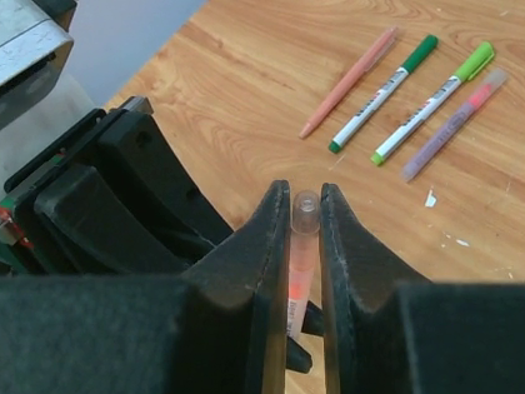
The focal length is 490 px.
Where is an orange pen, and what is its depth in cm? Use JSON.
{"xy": [381, 45], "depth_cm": 46.9}
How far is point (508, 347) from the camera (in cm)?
3.1
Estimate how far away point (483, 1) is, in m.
0.455
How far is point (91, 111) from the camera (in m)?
0.201
